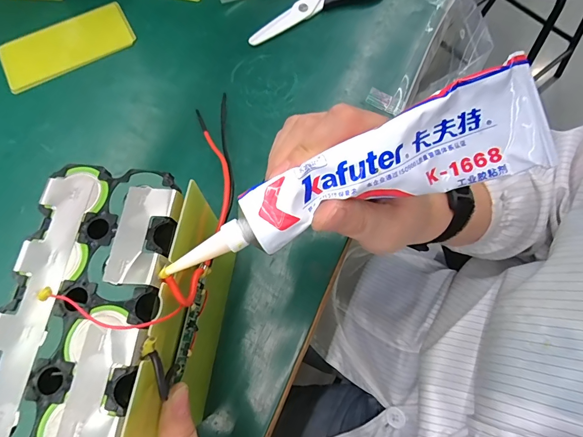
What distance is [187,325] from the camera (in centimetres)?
20.8

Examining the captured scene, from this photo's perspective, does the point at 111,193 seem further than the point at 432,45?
No

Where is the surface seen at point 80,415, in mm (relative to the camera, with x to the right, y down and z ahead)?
(-88, 82, 154)

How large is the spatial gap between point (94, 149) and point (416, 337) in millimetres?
373

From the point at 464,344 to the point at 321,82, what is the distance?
0.28m

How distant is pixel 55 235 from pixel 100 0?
0.38 meters

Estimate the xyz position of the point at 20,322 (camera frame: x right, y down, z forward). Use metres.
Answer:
(-0.123, 0.047, 0.167)

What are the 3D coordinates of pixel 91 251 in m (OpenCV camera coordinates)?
(-0.098, 0.016, 0.179)

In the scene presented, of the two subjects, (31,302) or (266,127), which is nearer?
(31,302)

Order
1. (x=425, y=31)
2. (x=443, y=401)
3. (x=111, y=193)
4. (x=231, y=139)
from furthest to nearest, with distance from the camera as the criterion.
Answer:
(x=425, y=31) → (x=231, y=139) → (x=443, y=401) → (x=111, y=193)

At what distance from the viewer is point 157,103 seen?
0.38m

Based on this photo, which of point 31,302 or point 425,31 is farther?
point 425,31

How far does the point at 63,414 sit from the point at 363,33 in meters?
0.42

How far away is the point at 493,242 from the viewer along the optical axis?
0.31m

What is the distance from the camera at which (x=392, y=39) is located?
1.321 feet

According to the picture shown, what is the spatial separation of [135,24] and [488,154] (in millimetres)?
416

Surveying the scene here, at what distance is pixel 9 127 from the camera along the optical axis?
0.37 meters

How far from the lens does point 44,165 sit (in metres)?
0.36

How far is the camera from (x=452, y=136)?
0.16 meters

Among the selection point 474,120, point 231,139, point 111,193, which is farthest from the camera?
point 231,139

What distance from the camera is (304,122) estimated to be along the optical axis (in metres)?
0.17

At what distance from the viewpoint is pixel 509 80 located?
0.15 metres

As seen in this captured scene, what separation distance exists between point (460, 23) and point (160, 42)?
1.244 ft
